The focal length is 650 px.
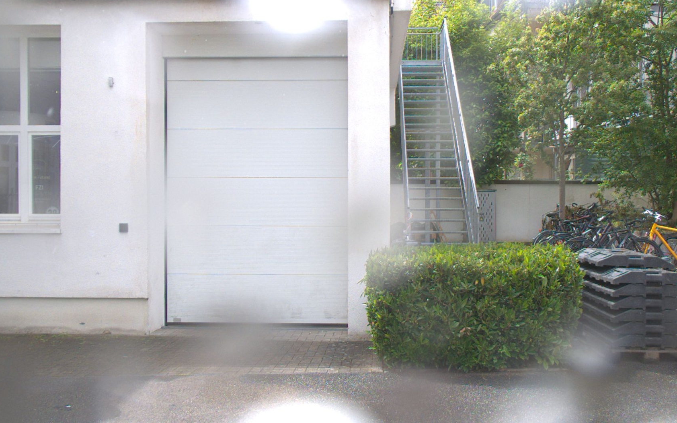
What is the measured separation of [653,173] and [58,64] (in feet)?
41.5

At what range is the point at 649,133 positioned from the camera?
14724mm

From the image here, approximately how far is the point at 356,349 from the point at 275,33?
391 cm

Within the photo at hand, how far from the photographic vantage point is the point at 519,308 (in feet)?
19.0

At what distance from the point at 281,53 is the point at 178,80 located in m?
1.42

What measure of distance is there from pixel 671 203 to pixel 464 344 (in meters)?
12.0

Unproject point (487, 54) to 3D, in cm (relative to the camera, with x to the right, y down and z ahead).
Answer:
(449, -451, 1940)

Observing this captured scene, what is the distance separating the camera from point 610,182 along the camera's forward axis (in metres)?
16.7

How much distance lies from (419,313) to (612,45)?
39.9 feet

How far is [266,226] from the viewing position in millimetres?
8594

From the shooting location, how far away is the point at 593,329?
6.75m

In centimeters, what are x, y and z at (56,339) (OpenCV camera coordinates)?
(-336, 145, 784)

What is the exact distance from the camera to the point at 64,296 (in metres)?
7.97

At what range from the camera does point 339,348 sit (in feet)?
26.9

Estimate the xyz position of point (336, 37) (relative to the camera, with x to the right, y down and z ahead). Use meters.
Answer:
(-0.03, -2.15, 8.38)

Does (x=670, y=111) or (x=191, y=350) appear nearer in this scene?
(x=191, y=350)

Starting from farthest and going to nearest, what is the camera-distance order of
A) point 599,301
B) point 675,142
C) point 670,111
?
1. point 670,111
2. point 675,142
3. point 599,301

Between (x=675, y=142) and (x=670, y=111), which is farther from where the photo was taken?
(x=670, y=111)

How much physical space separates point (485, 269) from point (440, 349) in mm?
780

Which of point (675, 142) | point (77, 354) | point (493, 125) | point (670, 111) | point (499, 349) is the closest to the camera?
point (499, 349)

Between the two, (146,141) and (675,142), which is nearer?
(146,141)

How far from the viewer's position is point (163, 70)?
27.9ft

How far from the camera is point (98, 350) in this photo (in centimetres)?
780
